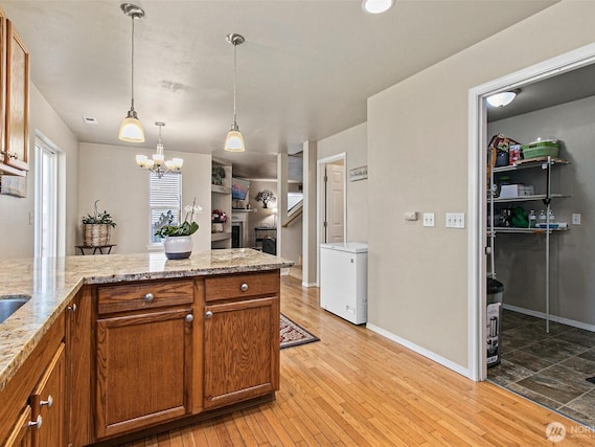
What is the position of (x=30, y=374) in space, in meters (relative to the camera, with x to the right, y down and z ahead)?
(-0.76, 0.43, 0.96)

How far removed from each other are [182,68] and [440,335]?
3.09m

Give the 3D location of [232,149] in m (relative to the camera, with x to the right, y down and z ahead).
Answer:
(-0.48, -0.56, 2.44)

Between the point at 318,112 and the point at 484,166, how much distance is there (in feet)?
6.99

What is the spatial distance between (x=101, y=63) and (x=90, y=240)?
3.37 meters

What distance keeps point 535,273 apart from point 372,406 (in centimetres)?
308

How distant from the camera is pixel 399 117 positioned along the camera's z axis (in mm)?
3043

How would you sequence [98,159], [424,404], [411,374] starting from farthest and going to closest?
1. [98,159]
2. [411,374]
3. [424,404]

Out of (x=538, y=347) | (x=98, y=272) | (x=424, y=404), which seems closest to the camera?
(x=98, y=272)

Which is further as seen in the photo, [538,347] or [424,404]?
[538,347]

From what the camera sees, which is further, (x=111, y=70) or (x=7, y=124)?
(x=111, y=70)

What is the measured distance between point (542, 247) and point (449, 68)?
262 centimetres

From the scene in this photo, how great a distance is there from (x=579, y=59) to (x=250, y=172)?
26.1ft

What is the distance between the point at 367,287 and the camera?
3528 mm

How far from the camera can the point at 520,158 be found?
358cm

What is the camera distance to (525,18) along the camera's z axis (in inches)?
79.7

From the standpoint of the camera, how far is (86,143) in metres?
5.63

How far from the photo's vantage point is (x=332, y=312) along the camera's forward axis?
4.00 metres

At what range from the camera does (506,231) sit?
3955 mm

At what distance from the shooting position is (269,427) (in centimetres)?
187

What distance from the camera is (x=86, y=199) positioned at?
564 cm

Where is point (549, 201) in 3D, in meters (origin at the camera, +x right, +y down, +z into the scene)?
(2.71, -0.24, 3.40)
